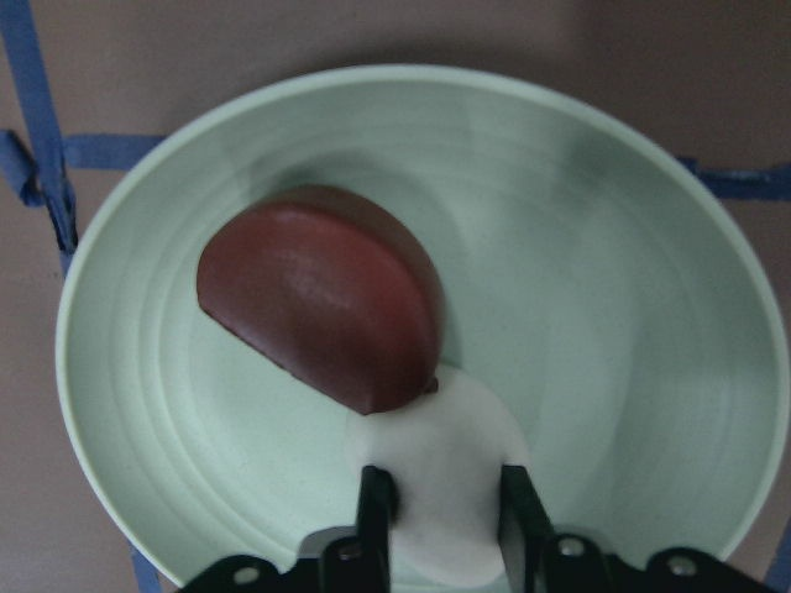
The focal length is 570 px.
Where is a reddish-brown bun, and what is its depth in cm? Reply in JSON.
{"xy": [328, 310], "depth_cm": 12.9}
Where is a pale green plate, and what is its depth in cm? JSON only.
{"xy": [595, 246], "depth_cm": 15.1}
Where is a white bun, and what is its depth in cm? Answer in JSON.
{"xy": [445, 457], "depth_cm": 15.1}
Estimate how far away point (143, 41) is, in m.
0.147
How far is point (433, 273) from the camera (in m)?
0.144
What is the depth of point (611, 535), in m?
0.187
